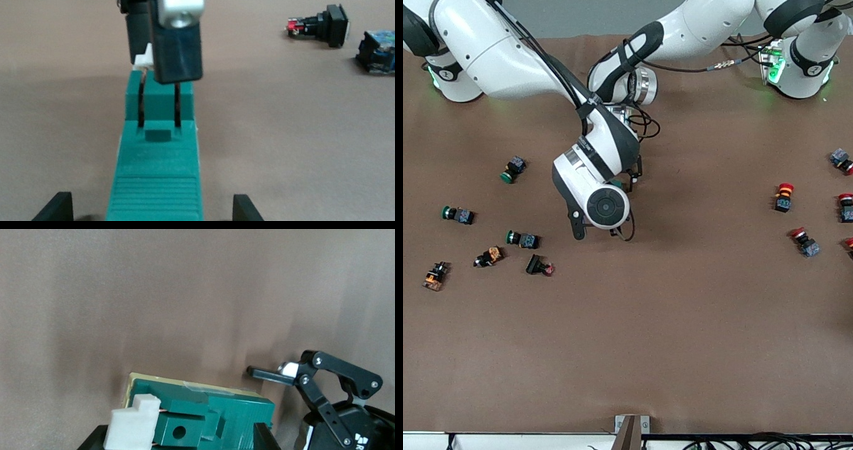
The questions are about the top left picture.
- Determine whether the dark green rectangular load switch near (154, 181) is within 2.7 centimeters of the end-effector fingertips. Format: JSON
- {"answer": false}
